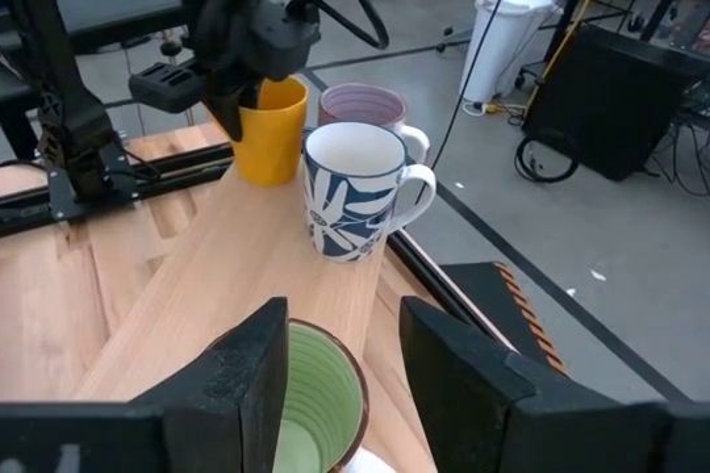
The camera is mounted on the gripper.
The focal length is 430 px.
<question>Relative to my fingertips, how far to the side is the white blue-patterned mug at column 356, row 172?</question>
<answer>right 2.8 centimeters</answer>
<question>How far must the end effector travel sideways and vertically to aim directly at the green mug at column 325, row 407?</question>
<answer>left 0.0 centimeters / down 11.9 centimeters</answer>
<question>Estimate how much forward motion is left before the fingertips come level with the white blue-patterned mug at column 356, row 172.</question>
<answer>23.5 centimeters</answer>
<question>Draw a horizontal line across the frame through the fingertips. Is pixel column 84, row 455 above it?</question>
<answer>no</answer>
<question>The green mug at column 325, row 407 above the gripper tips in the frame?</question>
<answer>no</answer>
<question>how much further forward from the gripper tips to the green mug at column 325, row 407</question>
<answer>9.7 centimeters</answer>
